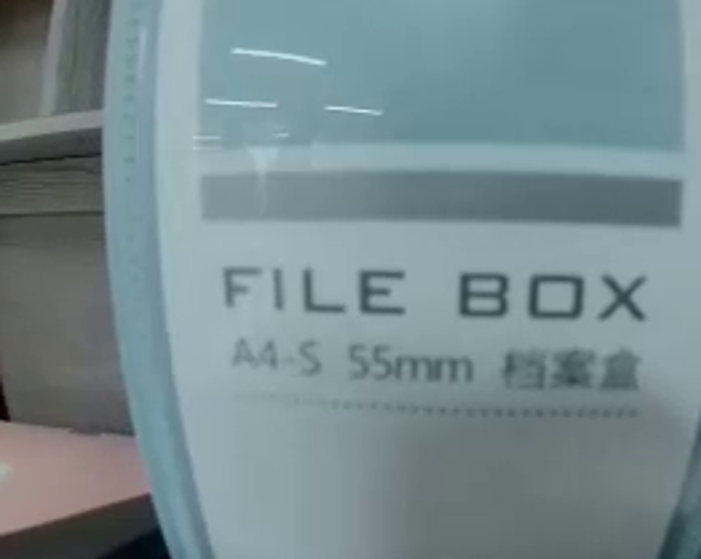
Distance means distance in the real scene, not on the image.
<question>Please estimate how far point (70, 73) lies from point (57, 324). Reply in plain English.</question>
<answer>The Euclidean distance from point (70, 73) to point (57, 324) measures 28.6 centimeters.</answer>
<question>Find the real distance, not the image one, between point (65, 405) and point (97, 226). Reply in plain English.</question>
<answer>Measured point to point, point (65, 405) and point (97, 226) are 21.8 centimeters apart.</answer>
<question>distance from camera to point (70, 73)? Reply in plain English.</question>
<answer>From the lens, point (70, 73) is about 23.8 centimeters away.</answer>
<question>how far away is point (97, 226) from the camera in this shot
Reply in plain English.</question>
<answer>From the viewpoint of this photo, point (97, 226) is 38.3 centimeters away.</answer>
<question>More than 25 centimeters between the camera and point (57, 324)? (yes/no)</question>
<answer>yes</answer>
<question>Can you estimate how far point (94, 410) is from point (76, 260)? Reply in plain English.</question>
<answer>As the crow flies, point (76, 260) to point (94, 410) is 17.0 centimeters.</answer>
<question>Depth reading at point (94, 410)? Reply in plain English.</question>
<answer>Point (94, 410) appears at a camera distance of 42.4 centimeters.</answer>
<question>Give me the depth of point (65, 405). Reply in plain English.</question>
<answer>From where the picture was taken, point (65, 405) is about 42.6 centimeters away.</answer>
